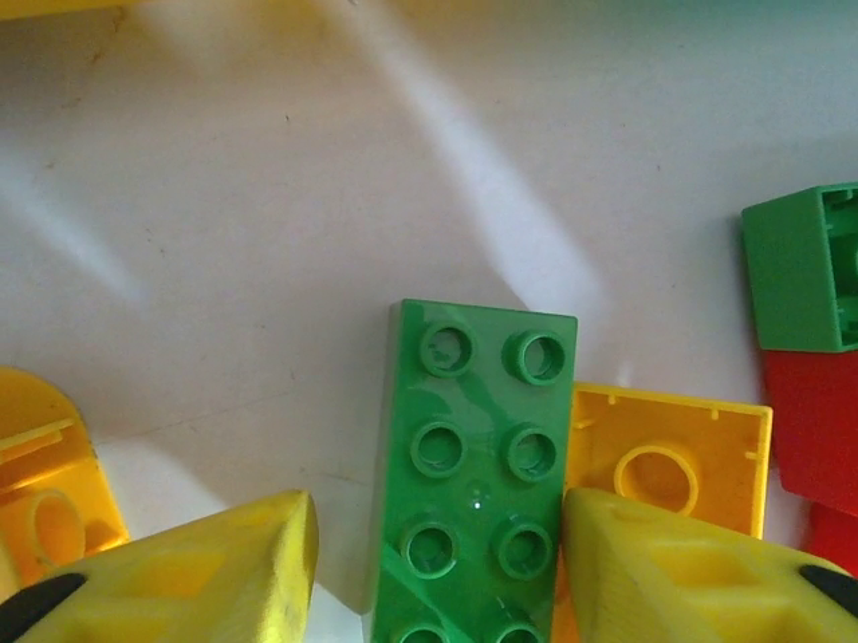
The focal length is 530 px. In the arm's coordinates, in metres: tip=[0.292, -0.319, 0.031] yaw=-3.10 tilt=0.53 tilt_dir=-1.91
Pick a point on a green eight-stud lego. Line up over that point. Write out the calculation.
Green eight-stud lego: pixel (477, 509)
Where the gripper would land: (438, 516)
Offset right in the picture ≈ 0.005 m
Offset up in the picture ≈ 0.003 m
Picture right, in the arm's axes = (cos(yaw), sin(yaw)) = (cos(-3.10), sin(-3.10)) = (-0.999, -0.042)
Picture up, in the arm's axes = (-sin(yaw), cos(yaw)) = (0.042, -0.999)
Move = offset right · picture right + offset up · picture up = 0.005 · (-0.999, -0.042) + 0.003 · (0.042, -0.999) = (-0.005, -0.003) m
Goal = tip + move = (0.292, -0.319) + (-0.005, -0.003) = (0.287, -0.322) m
Length of the move = √((-0.005)² + (-0.003)²) = 0.006 m
Lined up before moving (within 0.02 m)? 0.006 < 0.02, so yes
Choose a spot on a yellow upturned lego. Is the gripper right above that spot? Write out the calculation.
Yellow upturned lego: pixel (670, 469)
Where the gripper would land: (438, 516)
Offset right in the picture ≈ 0.039 m
Offset up in the picture ≈ 0.008 m
Picture right, in the arm's axes = (cos(yaw), sin(yaw)) = (cos(-3.10), sin(-3.10)) = (-0.999, -0.042)
Picture up, in the arm's axes = (-sin(yaw), cos(yaw)) = (0.042, -0.999)
Move = offset right · picture right + offset up · picture up = 0.039 · (-0.999, -0.042) + 0.008 · (0.042, -0.999) = (-0.039, -0.010) m
Goal = tip + move = (0.292, -0.319) + (-0.039, -0.010) = (0.253, -0.329) m
Length of the move = √((-0.039)² + (-0.010)²) = 0.040 m
Lined up (within 0.02 m)? 0.040 ≥ 0.02, so no
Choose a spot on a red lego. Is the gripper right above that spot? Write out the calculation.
Red lego: pixel (813, 427)
Where the gripper would land: (438, 516)
Offset right in the picture ≈ 0.078 m
Offset up in the picture ≈ 0.012 m
Picture right, in the arm's axes = (cos(yaw), sin(yaw)) = (cos(-3.10), sin(-3.10)) = (-0.999, -0.042)
Picture up, in the arm's axes = (-sin(yaw), cos(yaw)) = (0.042, -0.999)
Move = offset right · picture right + offset up · picture up = 0.078 · (-0.999, -0.042) + 0.012 · (0.042, -0.999) = (-0.077, -0.015) m
Goal = tip + move = (0.292, -0.319) + (-0.077, -0.015) = (0.215, -0.334) m
Length of the move = √((-0.077)² + (-0.015)²) = 0.078 m
Lined up (within 0.02 m)? 0.078 ≥ 0.02, so no
